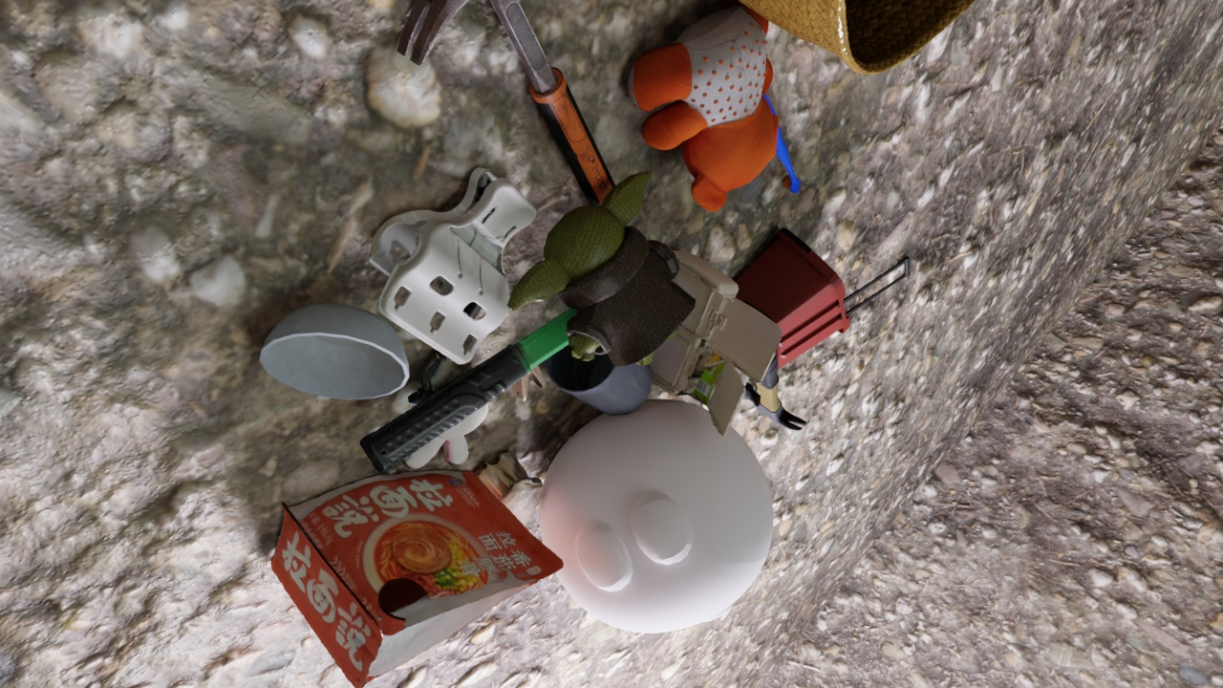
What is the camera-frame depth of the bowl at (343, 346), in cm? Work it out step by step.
Opposite edges: (260, 350), (409, 368)
True size across the line of sight ~ 11.2 cm
Size in pixels = sqrt((409 - 260)**2 + (368 - 350)**2) = 150 px
Focal length ~ 880 px
Depth = focal length * true size / size in pixels = 880 * 11.2 / 150 = 65.7 cm
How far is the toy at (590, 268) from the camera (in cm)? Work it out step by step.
Opposite edges: (646, 172), (576, 357)
True size across the line of sight ~ 17.5 cm
Size in pixels = sqrt((646 - 576)**2 + (357 - 172)**2) = 198 px
Depth = focal length * true size / size in pixels = 880 * 17.5 / 198 = 77.8 cm
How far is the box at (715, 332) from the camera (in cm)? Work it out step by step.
Opposite edges: (715, 267), (716, 430)
True size across the line of sight ~ 17.3 cm
Size in pixels = sqrt((716 - 715)**2 + (430 - 267)**2) = 163 px
Depth = focal length * true size / size in pixels = 880 * 17.3 / 163 = 93.4 cm
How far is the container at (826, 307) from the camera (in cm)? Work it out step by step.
Opposite edges: (778, 349), (910, 267)
True size across the line of sight ~ 19.8 cm
Size in pixels = sqrt((910 - 778)**2 + (349 - 267)**2) = 155 px
Depth = focal length * true size / size in pixels = 880 * 19.8 / 155 = 112.4 cm
